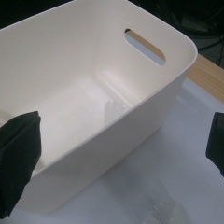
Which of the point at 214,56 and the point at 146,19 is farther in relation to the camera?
the point at 214,56

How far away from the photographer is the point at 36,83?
32.3 cm

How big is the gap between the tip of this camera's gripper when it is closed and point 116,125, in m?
0.06

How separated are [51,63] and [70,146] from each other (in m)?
0.13

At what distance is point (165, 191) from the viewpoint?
27.9cm

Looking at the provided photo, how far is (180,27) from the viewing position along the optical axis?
1.47 meters

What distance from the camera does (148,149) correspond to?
1.025 ft

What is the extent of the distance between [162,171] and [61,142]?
0.16 m

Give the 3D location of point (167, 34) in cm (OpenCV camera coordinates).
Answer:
(6.7, -9.5, 24.9)

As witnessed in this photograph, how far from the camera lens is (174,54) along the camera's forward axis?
256 mm

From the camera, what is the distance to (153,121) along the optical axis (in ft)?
0.85

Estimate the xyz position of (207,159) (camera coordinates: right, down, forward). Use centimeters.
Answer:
(14.1, 7.1, 30.5)

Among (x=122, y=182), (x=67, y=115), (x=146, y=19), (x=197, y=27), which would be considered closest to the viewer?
(x=146, y=19)

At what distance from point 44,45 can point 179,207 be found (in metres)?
0.29

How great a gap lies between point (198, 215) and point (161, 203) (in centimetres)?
4.7

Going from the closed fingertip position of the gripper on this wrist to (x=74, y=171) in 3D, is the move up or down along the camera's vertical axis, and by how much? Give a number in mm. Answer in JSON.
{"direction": "down", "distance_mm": 50}

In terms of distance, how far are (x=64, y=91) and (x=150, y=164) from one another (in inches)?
7.69

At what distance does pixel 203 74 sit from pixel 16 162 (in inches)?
17.16

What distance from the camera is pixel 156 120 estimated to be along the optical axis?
0.26 meters

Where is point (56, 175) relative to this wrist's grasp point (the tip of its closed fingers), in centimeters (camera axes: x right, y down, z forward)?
(-5.1, 4.7, 5.6)

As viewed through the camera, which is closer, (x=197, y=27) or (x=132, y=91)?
(x=132, y=91)

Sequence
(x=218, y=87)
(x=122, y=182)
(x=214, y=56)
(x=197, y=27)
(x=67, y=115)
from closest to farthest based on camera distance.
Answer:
1. (x=122, y=182)
2. (x=67, y=115)
3. (x=218, y=87)
4. (x=214, y=56)
5. (x=197, y=27)

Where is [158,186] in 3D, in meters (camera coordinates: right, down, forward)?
(0.063, 0.102, 0.283)

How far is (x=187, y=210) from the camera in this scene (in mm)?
266

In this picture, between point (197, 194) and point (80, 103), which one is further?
point (80, 103)

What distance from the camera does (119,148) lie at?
0.24 meters

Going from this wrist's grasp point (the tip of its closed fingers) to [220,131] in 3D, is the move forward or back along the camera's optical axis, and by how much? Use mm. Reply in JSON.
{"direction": "back", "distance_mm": 29}
